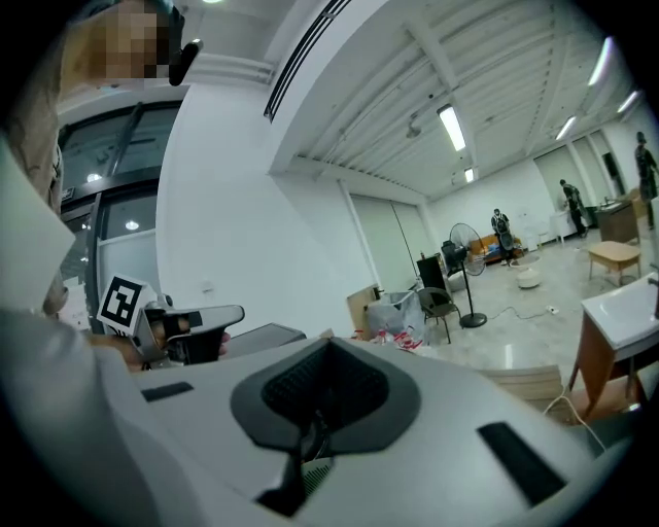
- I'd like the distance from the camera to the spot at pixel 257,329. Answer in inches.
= 33.0
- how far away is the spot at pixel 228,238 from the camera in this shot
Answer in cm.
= 123.8
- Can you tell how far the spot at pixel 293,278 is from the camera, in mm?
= 1502
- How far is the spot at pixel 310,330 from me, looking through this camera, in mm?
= 1453
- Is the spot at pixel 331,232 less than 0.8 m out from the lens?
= No.
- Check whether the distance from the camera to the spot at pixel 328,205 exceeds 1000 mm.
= Yes.
